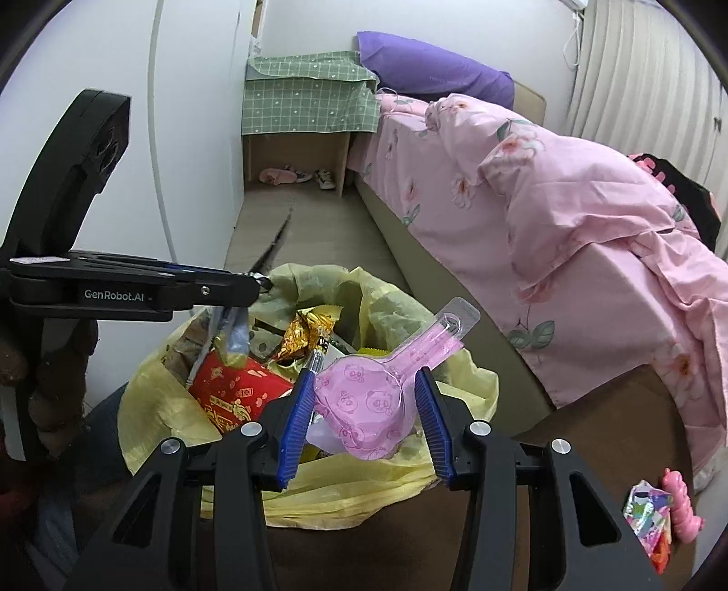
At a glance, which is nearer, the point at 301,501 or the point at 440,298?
the point at 301,501

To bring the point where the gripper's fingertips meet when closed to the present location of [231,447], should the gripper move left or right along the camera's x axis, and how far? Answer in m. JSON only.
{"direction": "left", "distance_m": 0.038}

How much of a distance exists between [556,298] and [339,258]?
2.857 feet

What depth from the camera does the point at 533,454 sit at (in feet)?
0.22

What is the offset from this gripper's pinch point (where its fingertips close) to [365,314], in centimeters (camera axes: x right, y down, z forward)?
(0.0, -3.0, 12.3)

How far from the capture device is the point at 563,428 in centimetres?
16.8

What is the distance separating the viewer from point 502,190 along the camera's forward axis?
1.333ft

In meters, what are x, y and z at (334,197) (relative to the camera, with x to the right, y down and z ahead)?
(-0.172, -0.642, 1.557)

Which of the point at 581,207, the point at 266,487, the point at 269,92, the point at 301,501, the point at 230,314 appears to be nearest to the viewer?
the point at 266,487

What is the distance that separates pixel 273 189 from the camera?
1.56 metres

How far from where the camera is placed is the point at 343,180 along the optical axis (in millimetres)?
1505

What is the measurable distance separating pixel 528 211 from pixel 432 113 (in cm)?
56.8

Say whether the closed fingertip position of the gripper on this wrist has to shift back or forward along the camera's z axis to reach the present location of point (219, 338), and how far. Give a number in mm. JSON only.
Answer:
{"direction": "forward", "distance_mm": 25}

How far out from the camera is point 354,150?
1.41 metres

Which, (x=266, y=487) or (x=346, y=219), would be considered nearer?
(x=266, y=487)

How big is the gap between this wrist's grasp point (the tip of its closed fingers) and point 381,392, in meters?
0.01

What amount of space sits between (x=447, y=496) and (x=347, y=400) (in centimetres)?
8.2

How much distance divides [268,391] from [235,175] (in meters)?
1.28

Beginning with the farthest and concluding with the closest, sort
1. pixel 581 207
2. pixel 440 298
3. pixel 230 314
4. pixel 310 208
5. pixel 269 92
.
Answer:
pixel 310 208, pixel 269 92, pixel 440 298, pixel 581 207, pixel 230 314

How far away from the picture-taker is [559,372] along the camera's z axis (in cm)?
39.2

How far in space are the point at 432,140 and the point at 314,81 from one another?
2.603 ft

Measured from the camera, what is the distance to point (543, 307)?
0.42m

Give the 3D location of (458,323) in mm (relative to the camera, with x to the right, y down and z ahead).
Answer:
(50, 9, 143)

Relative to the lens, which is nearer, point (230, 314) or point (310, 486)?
point (310, 486)

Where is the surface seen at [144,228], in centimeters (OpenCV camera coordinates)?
(-37.3, -13.4, 35.9)

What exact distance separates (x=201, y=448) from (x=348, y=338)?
0.685 feet

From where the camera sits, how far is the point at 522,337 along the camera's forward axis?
1.560 feet
